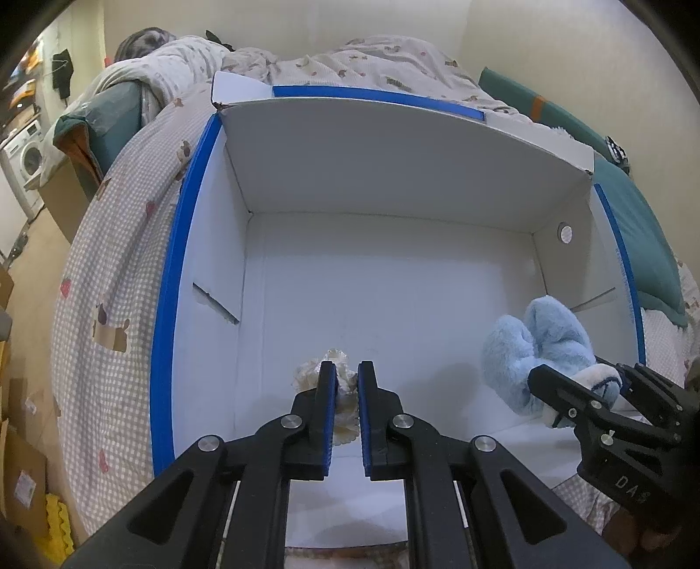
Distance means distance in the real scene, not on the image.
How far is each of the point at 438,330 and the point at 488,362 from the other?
0.244ft

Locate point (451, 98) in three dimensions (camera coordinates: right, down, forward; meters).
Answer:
(0.412, -0.783, 0.790)

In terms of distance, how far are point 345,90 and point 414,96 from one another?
105mm

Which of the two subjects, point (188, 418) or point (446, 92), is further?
point (446, 92)

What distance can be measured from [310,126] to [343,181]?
6.2 cm

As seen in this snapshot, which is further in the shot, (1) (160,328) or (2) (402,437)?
(1) (160,328)

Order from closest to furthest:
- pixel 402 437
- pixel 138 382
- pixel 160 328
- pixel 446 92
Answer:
1. pixel 402 437
2. pixel 160 328
3. pixel 138 382
4. pixel 446 92

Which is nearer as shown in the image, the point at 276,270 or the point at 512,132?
the point at 276,270

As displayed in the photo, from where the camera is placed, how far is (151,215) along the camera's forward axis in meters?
0.27

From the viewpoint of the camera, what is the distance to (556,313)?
0.14 metres

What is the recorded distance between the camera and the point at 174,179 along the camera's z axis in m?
0.31

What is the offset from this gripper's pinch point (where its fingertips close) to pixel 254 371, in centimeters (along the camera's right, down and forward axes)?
(-7.3, 2.4, 6.9)

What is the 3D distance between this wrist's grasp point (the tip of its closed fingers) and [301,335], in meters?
0.09

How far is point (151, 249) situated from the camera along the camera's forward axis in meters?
0.25

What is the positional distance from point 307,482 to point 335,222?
0.22 metres

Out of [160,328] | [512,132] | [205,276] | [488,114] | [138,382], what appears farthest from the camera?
[488,114]

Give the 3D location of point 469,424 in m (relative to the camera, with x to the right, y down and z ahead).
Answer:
(0.105, 0.110, 0.197)

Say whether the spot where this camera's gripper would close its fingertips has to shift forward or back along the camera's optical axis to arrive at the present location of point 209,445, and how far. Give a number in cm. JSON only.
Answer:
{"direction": "back", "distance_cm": 7.1}

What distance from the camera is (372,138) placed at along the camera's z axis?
165 millimetres

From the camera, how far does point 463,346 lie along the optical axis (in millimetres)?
222

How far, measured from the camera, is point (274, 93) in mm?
297

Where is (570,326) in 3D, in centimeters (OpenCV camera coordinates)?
(14.6, 1.9, 13.0)

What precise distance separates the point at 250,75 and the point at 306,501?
3.686 feet

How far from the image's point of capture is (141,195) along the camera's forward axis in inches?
10.06

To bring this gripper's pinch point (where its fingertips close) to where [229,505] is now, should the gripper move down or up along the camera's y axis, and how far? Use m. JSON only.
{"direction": "down", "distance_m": 0.022}

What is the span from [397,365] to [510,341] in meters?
0.10

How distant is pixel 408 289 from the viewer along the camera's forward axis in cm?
23.4
